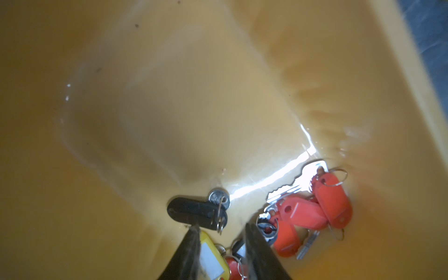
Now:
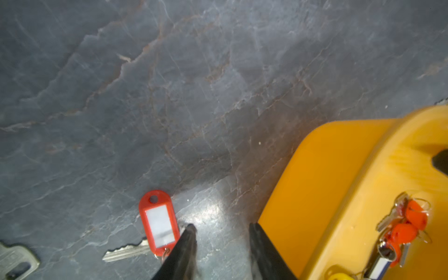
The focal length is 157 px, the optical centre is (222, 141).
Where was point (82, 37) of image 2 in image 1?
out of view
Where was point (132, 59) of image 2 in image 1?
out of view
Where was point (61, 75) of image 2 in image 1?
out of view
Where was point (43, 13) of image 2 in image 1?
out of view
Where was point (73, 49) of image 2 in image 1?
out of view
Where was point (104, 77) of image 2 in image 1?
out of view
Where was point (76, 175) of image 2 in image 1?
out of view
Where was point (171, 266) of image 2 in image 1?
on the gripper
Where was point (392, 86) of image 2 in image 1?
out of view
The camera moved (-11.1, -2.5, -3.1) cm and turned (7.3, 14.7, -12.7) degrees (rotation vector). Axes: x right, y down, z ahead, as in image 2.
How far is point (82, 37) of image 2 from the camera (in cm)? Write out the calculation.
In image 1: out of view, so can't triangulate
Depth by eye ~ 8.9 cm
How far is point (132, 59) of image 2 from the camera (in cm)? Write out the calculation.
In image 1: out of view, so can't triangulate
Depth by eye ~ 9.7 cm
